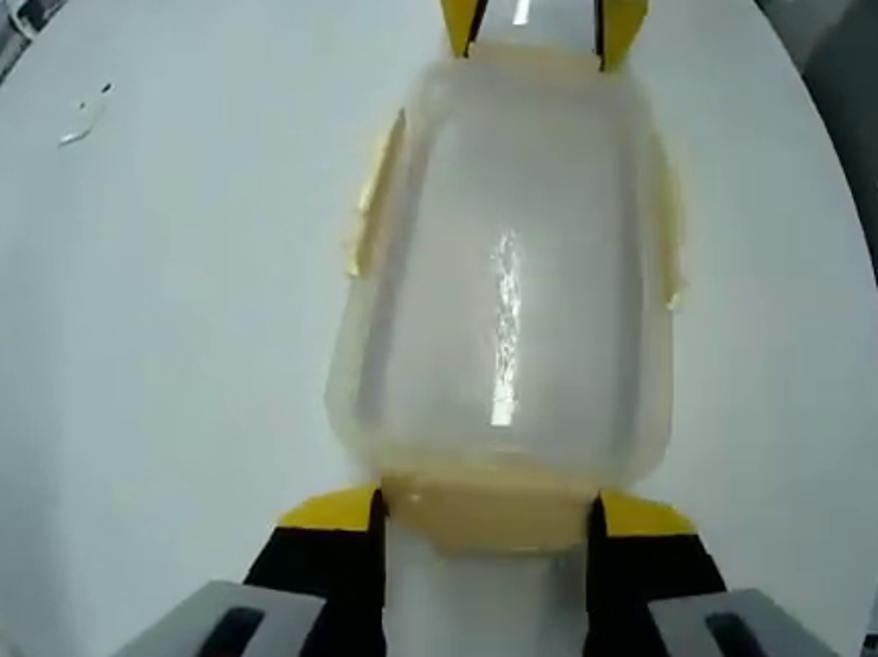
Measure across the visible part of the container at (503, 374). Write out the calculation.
True size ~ 13.6 cm
Edges: (350, 289), (668, 308)
Size in pixels = sqrt((668 - 350)**2 + (308 - 289)**2) = 319 px
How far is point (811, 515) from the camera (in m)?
0.14
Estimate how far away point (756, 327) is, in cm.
17.3
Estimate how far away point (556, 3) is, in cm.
25.0
